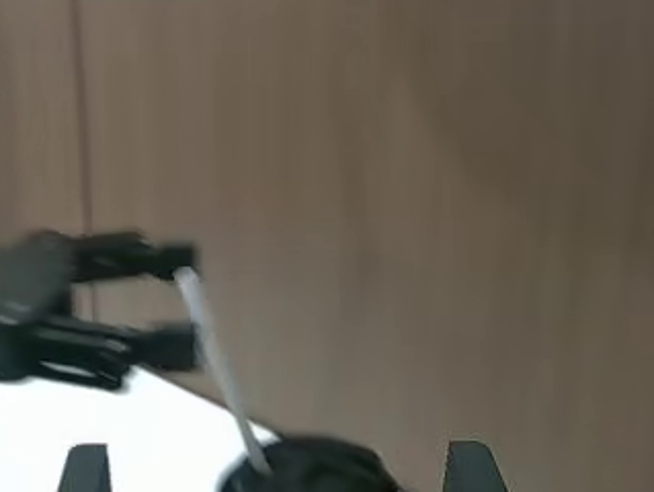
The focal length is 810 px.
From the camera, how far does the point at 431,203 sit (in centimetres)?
49.0

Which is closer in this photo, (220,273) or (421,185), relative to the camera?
(421,185)

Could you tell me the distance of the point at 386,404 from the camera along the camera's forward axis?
1.843 feet

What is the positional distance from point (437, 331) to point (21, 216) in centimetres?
49.7

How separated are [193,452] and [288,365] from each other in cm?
9.9

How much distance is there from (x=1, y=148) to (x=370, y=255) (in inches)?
18.28

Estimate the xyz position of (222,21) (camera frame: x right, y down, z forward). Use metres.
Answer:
(-0.072, -0.153, 0.559)

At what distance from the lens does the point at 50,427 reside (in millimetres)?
627

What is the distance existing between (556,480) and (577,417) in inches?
1.85

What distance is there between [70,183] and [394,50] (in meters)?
0.38

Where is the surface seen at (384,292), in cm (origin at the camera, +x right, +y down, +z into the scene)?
(3.6, 3.1, 53.3)

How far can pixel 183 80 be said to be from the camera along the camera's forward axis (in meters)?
0.60

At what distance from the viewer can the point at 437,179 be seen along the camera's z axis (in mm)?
482

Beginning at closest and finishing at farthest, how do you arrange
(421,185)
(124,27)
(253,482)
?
(253,482) → (421,185) → (124,27)

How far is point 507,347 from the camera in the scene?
0.48 meters

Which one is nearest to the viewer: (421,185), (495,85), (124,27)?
(495,85)

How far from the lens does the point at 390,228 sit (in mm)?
514

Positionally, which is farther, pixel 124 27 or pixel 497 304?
pixel 124 27

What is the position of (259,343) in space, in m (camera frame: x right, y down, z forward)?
(-0.054, 0.077, 0.635)

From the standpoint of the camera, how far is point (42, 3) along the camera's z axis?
69.2 cm

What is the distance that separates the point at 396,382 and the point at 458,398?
47 millimetres

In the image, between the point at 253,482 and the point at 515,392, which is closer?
the point at 253,482

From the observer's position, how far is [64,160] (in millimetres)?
736
